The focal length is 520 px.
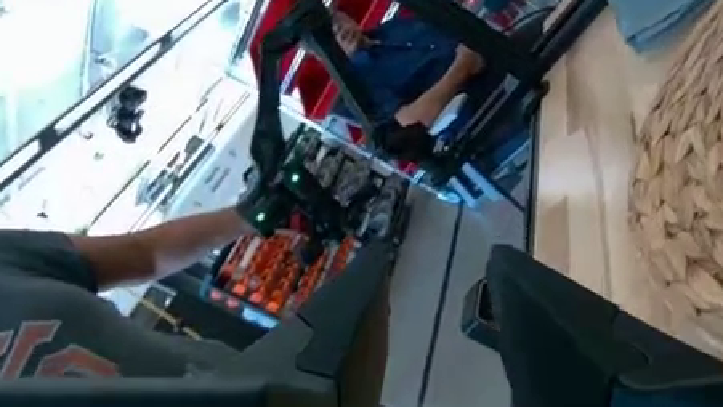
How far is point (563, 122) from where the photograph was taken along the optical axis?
0.571 meters

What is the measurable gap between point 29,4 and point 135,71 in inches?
26.43

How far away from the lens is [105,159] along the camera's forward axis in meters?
4.292

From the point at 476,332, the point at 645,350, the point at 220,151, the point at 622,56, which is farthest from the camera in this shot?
the point at 220,151

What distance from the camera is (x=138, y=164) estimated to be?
439.7 cm

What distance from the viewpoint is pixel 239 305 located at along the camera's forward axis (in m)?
3.478

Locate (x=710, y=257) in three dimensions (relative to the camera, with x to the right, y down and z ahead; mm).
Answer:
(190, 29, 270)

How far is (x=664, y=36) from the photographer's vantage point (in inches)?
17.86

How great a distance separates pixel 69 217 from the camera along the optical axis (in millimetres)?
4135

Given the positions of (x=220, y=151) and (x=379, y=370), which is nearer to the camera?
(x=379, y=370)

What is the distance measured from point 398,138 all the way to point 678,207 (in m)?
0.581

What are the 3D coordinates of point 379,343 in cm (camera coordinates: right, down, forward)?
(0.3, 2.2, 8.3)

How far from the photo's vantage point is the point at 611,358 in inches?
2.39

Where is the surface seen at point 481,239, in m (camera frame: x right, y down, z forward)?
(0.626, 0.186, 2.670)

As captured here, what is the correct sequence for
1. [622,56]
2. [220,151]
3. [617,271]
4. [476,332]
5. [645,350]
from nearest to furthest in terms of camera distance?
[645,350] → [617,271] → [476,332] → [622,56] → [220,151]

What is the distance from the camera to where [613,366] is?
5.9cm

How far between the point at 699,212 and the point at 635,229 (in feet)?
0.181

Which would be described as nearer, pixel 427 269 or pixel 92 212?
pixel 427 269

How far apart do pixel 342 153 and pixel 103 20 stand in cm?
192.8

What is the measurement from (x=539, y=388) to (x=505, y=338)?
0.015 meters

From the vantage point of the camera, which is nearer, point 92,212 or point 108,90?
point 108,90

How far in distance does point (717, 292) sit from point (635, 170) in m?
0.150

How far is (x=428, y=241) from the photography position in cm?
342.5
